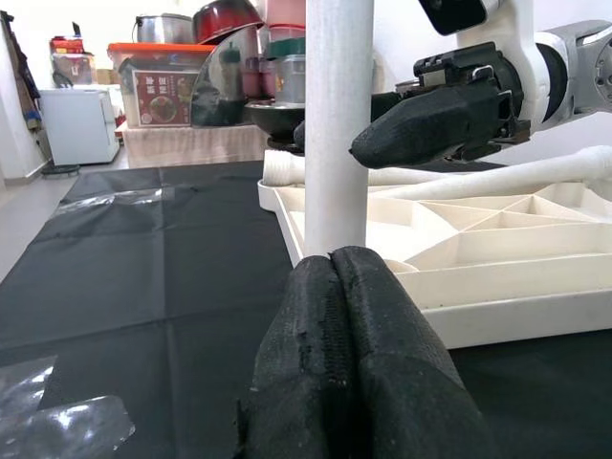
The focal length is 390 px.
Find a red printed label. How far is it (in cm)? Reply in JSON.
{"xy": [163, 91], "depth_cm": 118.7}
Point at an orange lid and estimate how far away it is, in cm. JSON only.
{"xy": [116, 47], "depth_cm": 112.7}
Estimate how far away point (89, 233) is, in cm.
45.2
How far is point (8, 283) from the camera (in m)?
0.355
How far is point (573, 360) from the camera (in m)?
0.261
